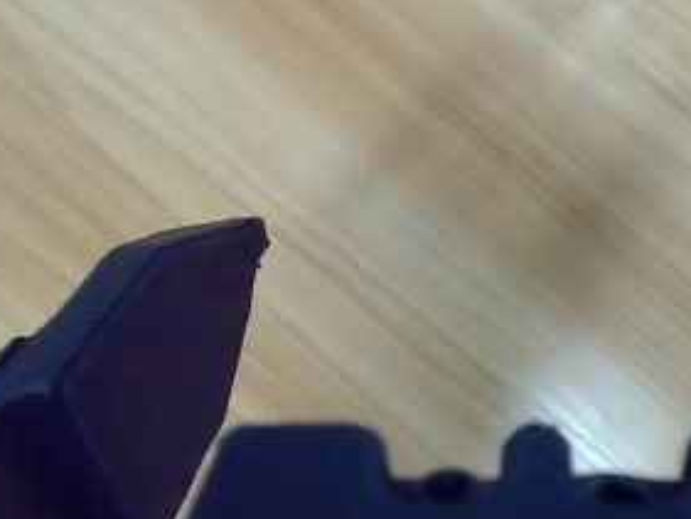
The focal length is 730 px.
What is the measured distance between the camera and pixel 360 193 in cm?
30.9

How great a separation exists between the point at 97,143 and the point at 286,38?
0.09 metres

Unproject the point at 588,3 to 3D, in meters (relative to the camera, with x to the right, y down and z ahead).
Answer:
(0.101, -0.110, 0.298)

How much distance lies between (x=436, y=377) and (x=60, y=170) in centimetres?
17.4

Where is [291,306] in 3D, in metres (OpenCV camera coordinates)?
(-0.021, 0.019, 0.309)

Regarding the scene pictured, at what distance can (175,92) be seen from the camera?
0.33 metres

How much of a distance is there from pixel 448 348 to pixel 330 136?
0.10 meters

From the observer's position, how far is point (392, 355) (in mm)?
299

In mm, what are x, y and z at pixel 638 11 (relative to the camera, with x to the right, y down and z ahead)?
(122, -107, 293)

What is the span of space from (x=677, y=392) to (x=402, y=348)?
4.46 inches

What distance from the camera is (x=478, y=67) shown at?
304mm

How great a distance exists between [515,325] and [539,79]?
10.4 centimetres

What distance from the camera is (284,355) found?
0.31 meters

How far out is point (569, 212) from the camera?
0.29 meters

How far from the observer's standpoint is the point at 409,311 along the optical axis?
0.30 metres

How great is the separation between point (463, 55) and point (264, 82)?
0.273 ft

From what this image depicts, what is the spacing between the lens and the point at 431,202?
0.30 meters

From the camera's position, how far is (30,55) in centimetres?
34.2
